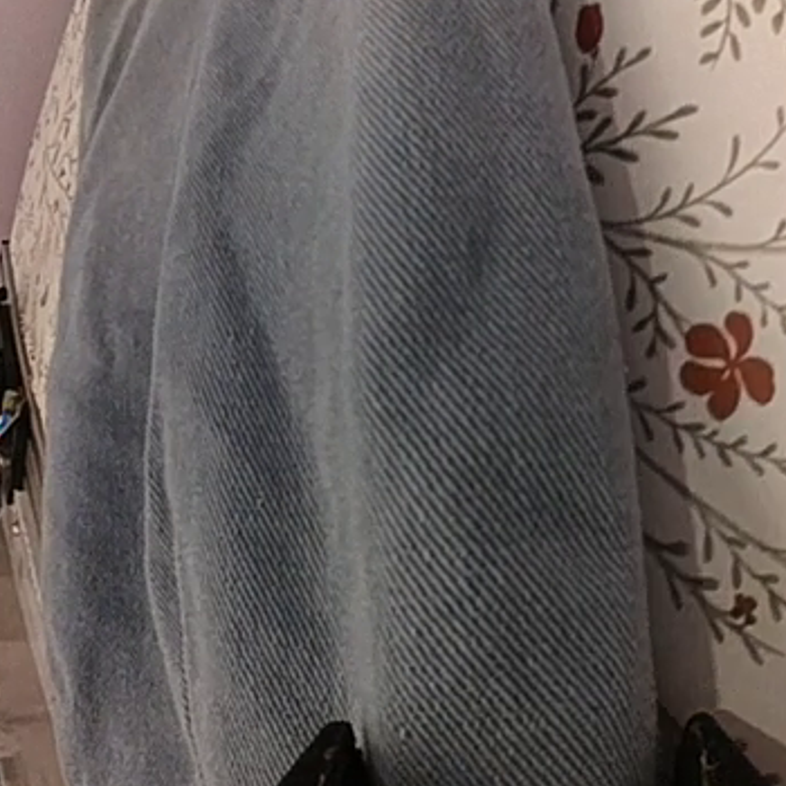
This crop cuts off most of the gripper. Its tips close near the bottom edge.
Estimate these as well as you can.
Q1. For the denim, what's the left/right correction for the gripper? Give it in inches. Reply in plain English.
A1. Should be 0.5 inches left.

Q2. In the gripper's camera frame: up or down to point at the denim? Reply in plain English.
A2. It has to go up to point at the denim.

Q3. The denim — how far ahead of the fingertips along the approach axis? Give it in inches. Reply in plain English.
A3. Estimated 0.6 inches.

